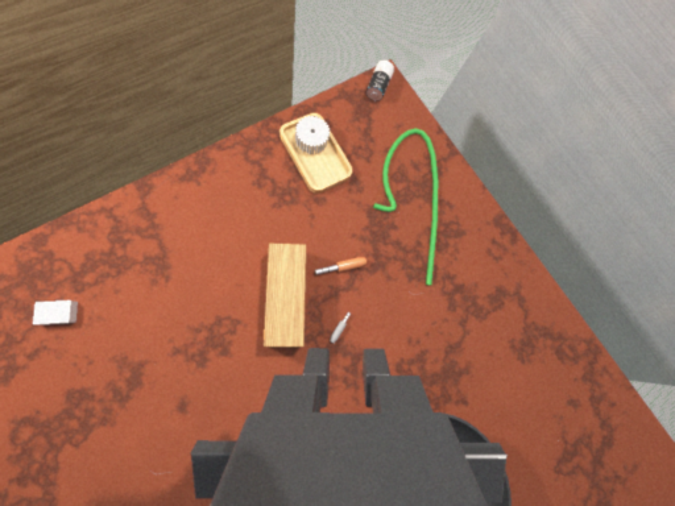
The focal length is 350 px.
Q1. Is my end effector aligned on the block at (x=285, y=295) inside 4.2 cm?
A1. No.

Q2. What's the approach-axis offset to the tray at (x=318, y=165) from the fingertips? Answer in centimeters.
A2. 33.1

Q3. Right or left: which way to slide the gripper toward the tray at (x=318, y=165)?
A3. left

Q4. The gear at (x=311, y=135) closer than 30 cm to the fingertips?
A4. No.

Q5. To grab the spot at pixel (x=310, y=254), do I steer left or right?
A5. left

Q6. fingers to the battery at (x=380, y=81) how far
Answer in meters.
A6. 0.440

